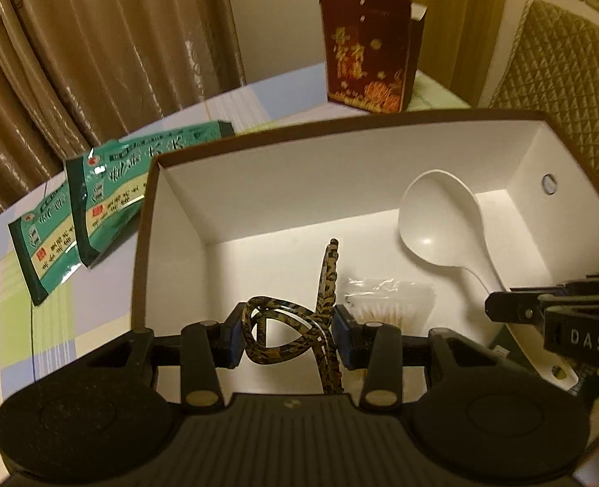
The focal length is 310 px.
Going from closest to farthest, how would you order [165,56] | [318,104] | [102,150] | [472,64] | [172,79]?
[102,150], [318,104], [472,64], [165,56], [172,79]

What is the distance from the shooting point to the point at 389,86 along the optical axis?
1.047ft

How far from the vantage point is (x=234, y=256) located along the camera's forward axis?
0.897ft

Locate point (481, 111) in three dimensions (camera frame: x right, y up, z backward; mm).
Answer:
(145, 103, -194)

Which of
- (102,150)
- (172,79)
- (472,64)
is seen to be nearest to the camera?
(102,150)

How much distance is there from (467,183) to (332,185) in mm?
146

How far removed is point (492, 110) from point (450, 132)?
4.5cm

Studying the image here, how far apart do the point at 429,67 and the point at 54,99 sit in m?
1.221

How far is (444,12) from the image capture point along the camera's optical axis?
462 mm

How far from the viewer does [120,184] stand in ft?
0.918

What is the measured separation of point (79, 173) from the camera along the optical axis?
292mm

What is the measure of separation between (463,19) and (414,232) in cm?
64.5

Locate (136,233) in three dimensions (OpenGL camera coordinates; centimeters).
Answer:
(-17.5, 1.0, -29.5)

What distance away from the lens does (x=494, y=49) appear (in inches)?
24.30

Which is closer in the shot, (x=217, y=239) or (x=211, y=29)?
(x=217, y=239)

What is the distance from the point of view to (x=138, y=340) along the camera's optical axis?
83 millimetres

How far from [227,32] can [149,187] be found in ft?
3.873

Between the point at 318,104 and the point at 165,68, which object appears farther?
the point at 165,68

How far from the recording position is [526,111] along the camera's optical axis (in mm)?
196

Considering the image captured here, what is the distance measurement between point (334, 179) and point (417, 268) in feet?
0.351

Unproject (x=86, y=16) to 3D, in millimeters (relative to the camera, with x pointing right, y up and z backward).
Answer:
(-766, 817, -661)

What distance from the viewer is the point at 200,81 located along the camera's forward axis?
3.692 ft

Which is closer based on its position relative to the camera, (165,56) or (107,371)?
(107,371)
